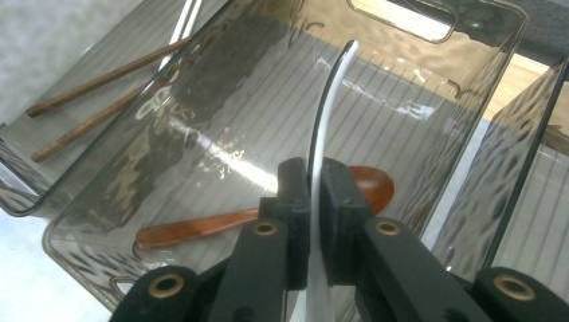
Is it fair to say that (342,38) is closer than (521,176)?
No

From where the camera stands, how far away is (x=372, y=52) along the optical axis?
260 millimetres

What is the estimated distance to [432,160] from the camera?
204 mm

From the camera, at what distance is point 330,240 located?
0.258 ft

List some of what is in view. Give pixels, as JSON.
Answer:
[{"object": "white spoon", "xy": [326, 114]}]

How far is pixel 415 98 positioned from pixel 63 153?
0.295m

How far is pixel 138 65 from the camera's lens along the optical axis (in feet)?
0.856

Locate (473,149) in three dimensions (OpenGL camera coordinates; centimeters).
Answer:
(14.6, 0.9, -22.5)

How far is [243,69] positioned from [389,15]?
0.410ft

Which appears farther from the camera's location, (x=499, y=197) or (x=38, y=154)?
(x=38, y=154)

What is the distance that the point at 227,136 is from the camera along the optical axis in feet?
0.781

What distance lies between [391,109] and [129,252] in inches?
8.96

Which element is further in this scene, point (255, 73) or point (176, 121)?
point (255, 73)

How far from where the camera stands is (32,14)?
23.1 cm

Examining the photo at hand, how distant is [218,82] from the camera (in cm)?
22.2

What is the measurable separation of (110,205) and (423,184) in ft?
0.663

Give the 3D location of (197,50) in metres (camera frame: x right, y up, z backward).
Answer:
(-0.056, 0.071, -0.187)

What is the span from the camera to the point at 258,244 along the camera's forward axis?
0.064 meters
